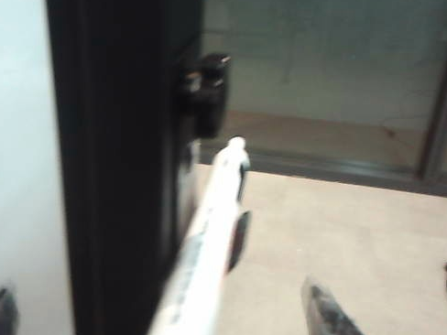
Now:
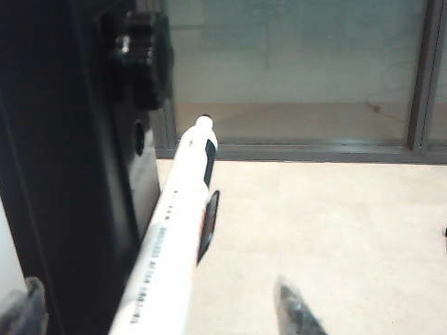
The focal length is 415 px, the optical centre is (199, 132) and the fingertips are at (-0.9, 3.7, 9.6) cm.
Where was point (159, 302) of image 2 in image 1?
[193, 308]
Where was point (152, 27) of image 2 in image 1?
[219, 70]
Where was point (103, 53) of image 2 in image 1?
[176, 88]
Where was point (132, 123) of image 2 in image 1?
[184, 145]
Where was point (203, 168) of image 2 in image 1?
[236, 189]
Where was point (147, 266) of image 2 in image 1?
[184, 276]
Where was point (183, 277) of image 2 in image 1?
[212, 288]
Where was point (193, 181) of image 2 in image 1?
[227, 201]
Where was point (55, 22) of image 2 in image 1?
[146, 63]
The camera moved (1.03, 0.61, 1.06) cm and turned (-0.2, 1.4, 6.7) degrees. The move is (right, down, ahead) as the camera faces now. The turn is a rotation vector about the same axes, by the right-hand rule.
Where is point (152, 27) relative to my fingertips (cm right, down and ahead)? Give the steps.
In image 1: (219, 70)
Lens distortion: small
With the camera's turn undone = (219, 70) rotated by (0.2, -1.4, -6.7) degrees = (201, 67)
Parallax in x = 201 − 152 = 49 px
Pixels from centre = 201 − 199 = 2 px
Depth = (focal length × move right − pixels from centre × move ahead) / parallax = (415 × 1.03 − 2 × 1.06) / 49 = (427.45 − 2.12) / 49 = 425.33 / 49 = 8.7 cm
Right of the camera = (x − centre x) × depth / focal length = (152 − 199) × 8.7 / 415 = -1.0 cm
Down from the camera = (y − centre y) × depth / focal length = (27 − 132) × 8.7 / 415 = -2.2 cm
From the fingertips = (right, down, depth) − fingertips = (-1.0, -2.2, 8.7) − (-0.9, 3.7, 9.6) = (-0.1, -5.9, -0.9) cm
Between the fingers? no
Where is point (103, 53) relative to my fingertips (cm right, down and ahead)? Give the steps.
In image 1: (176, 88)
Lens distortion: small
With the camera's turn undone = (176, 88) rotated by (0.2, -1.4, -6.7) degrees = (161, 90)
Parallax in x = 161 − 103 = 58 px
Pixels from centre = 161 − 199 = -38 px
Depth = (focal length × move right − pixels from centre × move ahead) / parallax = (415 × 1.03 − (-38) × 1.06) / 58 = (427.45 − (-40.28)) / 58 = 467.73 / 58 = 8.1 cm
Right of the camera = (x − centre x) × depth / focal length = (103 − 199) × 8.1 / 415 = -1.9 cm
Down from the camera = (y − centre y) × depth / focal length = (53 − 132) × 8.1 / 415 = -1.5 cm
From the fingertips = (right, down, depth) − fingertips = (-1.9, -1.5, 8.1) − (-0.9, 3.7, 9.6) = (-1.0, -5.2, -1.5) cm
Between the fingers? no
